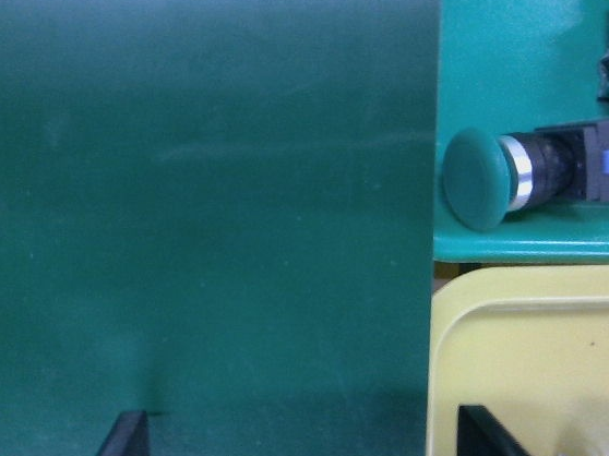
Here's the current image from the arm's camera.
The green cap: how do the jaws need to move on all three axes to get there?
right by 6.6 centimeters, then up by 7.7 centimeters, then forward by 3.3 centimeters

